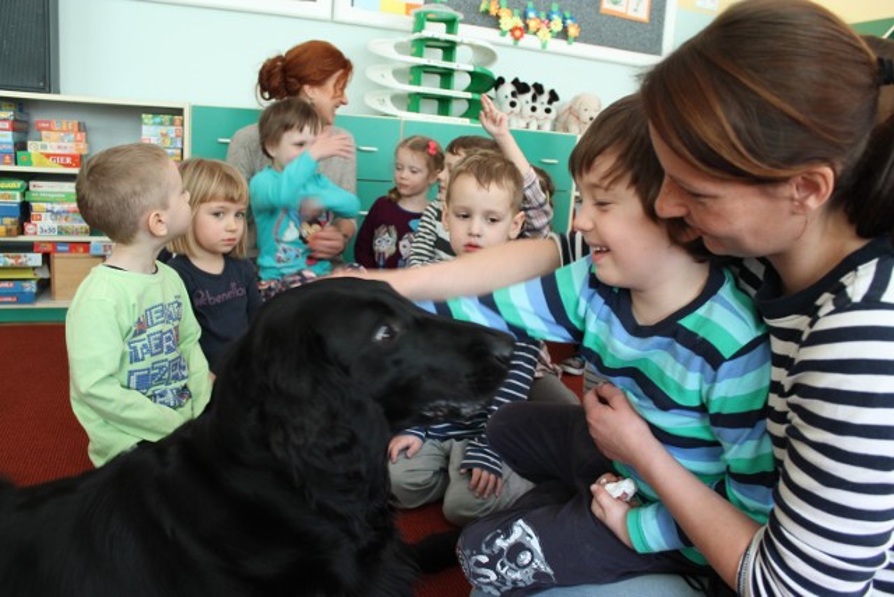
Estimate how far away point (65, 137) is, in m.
3.502
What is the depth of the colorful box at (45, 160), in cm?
346.7
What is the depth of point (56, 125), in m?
3.520
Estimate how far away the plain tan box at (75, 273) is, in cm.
357.0
